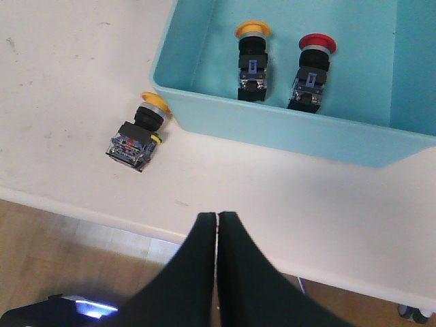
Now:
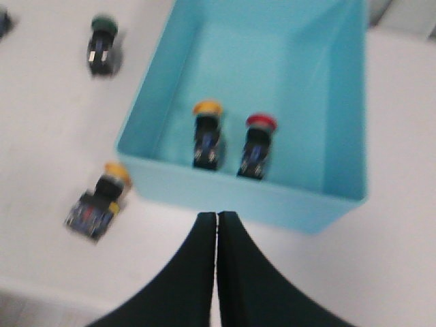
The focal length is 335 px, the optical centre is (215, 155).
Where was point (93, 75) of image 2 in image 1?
out of view
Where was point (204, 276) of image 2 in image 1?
on the gripper
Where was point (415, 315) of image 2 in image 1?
out of view
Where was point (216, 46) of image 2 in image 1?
out of view
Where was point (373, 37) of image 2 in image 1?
out of view
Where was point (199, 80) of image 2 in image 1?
out of view
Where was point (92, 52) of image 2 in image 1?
out of view
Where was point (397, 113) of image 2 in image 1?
out of view
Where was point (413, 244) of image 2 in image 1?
out of view
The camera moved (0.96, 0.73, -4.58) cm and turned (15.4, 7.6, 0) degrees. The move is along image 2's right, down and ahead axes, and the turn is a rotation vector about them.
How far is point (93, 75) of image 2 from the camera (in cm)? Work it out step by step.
Same point in image 1: out of view, so can't triangulate
Depth: about 48.5 cm
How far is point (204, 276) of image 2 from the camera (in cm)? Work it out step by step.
Same point in image 1: it moves with the camera, so can't triangulate
Depth: about 7.5 cm
